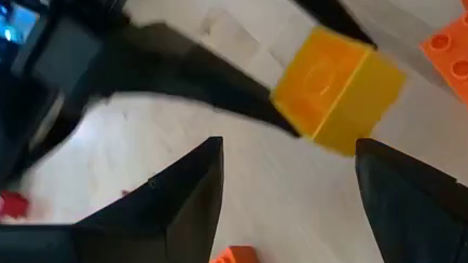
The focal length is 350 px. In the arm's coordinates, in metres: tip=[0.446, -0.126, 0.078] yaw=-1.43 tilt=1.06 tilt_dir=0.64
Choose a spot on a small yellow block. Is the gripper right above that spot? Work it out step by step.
Small yellow block: pixel (335, 94)
Going straight down, the gripper lands at: (396, 199)
Gap right in the picture ≈ 0.020 m, after correcting for the viewing angle (in raw pixels, the point is left of the landing spot)
Gap up in the picture ≈ 0.012 m
Picture right, in the arm's axes = (cos(yaw), sin(yaw)) = (cos(-1.43), sin(-1.43)) = (0.140, -0.990)
Picture up, in the arm's axes = (-sin(yaw), cos(yaw)) = (0.990, 0.140)
Move = gap right × picture right + gap up × picture up = 0.020 × (0.140, -0.990) + 0.012 × (0.990, 0.140) = (0.015, -0.018) m
Target = tip + move = (0.446, -0.126) + (0.015, -0.018) = (0.461, -0.144) m
Length of the move = √(0.015² + (-0.018)²) = 0.023 m
Lined up (within 0.02 m)? 0.023 ≥ 0.02, so no
